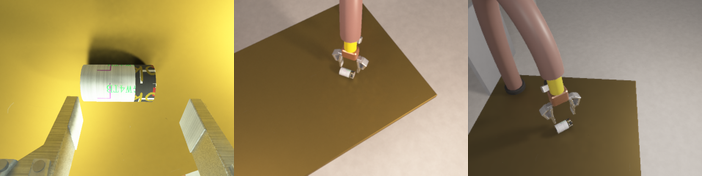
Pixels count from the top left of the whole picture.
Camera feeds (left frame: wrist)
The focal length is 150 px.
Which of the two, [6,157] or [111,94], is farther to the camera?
[6,157]

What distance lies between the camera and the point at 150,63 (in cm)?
14.4

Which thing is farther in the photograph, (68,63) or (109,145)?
(109,145)

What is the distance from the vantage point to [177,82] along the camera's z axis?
0.159 m

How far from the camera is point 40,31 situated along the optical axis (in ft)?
0.411

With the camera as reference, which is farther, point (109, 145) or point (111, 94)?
point (109, 145)

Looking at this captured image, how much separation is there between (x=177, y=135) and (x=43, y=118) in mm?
187

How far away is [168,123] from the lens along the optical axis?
0.677 feet

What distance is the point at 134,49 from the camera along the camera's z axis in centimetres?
13.5

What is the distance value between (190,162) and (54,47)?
0.296 meters

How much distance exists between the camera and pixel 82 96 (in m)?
0.128

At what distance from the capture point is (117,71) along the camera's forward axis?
12.5 cm

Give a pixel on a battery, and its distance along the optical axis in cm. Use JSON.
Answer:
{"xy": [118, 83], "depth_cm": 12.3}

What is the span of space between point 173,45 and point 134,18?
4.1cm

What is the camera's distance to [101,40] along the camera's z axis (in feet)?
0.426

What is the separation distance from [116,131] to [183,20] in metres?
0.163

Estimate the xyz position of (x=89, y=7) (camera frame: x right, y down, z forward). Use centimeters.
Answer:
(-2.0, -5.9, 11.3)

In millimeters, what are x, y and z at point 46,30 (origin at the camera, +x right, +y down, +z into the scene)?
(-57, -46, 125)
